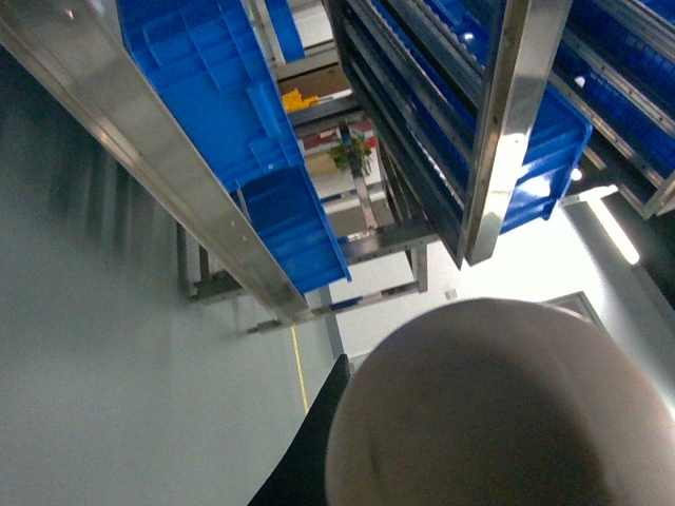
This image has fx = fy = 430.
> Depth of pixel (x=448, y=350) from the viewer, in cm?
8.6 centimetres
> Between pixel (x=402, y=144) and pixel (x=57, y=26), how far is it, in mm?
1102 millimetres
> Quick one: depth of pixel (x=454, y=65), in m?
0.918 metres
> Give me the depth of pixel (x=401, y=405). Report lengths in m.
0.084 metres
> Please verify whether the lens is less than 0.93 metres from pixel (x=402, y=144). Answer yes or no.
No
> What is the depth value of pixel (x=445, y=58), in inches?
37.3 inches
